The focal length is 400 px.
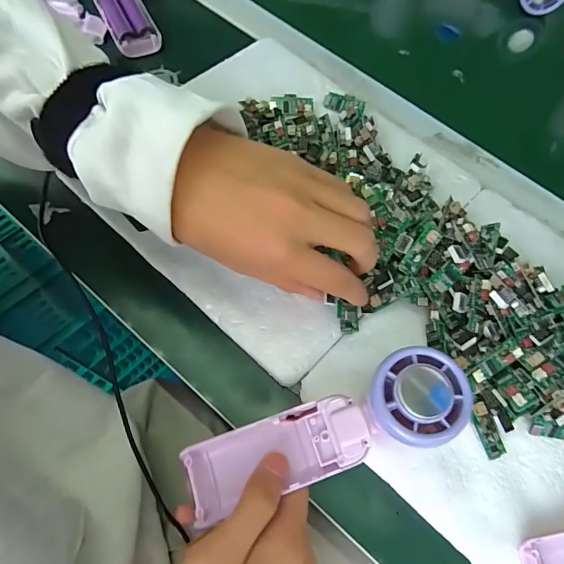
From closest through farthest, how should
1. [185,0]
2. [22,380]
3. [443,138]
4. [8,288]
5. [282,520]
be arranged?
[282,520], [22,380], [443,138], [185,0], [8,288]

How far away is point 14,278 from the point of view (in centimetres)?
73.0

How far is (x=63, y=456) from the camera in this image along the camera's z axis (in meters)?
0.306

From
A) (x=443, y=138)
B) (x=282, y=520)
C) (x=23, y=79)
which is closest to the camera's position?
(x=282, y=520)

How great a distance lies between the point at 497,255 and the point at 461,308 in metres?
0.053

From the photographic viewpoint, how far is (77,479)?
303mm

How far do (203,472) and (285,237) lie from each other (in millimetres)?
143

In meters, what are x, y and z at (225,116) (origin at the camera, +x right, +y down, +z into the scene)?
(-0.029, -0.089, 0.233)

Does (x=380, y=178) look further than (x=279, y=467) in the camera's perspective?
Yes

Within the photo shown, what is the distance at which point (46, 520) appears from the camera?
25.0 cm

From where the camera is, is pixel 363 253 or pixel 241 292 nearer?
pixel 363 253

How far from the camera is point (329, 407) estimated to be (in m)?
0.230

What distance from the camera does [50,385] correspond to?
305 millimetres

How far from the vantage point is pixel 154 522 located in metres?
0.305

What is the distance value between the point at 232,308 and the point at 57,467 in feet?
0.566

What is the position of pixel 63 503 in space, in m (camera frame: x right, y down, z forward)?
(-0.144, 0.151, 0.274)

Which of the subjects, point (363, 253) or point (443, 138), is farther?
point (443, 138)

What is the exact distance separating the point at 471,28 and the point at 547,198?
33.2 centimetres

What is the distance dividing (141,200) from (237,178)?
0.169 ft

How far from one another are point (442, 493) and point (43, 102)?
315mm

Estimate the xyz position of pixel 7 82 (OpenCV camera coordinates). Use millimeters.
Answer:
(-133, -96, 223)

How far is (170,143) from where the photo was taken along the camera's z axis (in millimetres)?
207

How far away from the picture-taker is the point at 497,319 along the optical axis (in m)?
0.260
